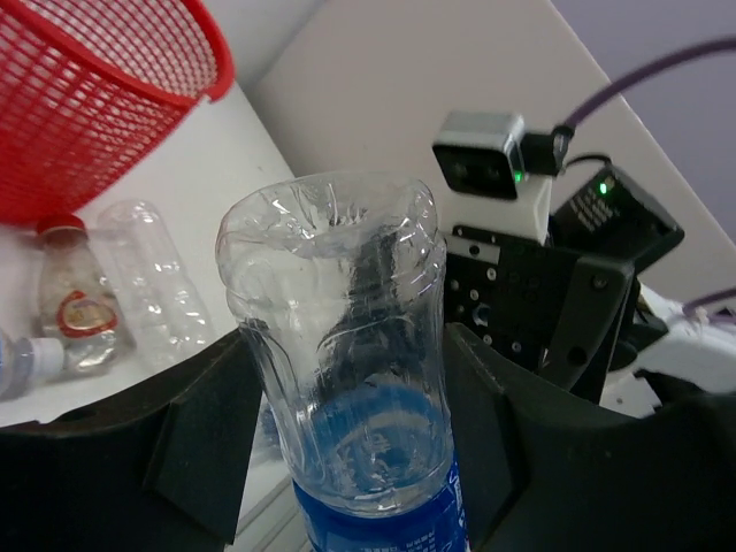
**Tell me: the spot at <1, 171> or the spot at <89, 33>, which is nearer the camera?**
the spot at <1, 171>

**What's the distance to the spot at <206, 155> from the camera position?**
67.9 cm

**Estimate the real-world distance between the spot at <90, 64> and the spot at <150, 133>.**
8.0 cm

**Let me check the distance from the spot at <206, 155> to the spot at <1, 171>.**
36.1 cm

